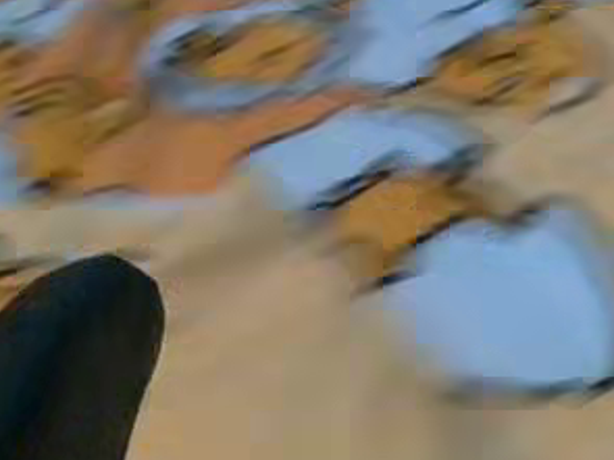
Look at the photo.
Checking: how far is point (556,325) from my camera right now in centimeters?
Point (556,325) sits 32.6 centimetres from the camera.
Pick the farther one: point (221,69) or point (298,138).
Out of point (221,69) and point (298,138), the one further from the camera is point (221,69).
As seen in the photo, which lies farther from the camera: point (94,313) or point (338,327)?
Of the two, point (94,313) and point (338,327), the farther is point (338,327).
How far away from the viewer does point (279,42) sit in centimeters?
Seen from the camera, point (279,42) lies at a depth of 61.3 centimetres.
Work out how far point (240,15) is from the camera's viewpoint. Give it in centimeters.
Looking through the camera, point (240,15) is about 67.4 centimetres away.
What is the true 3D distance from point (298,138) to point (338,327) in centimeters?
The distance of point (298,138) from point (338,327) is about 19.0 centimetres.
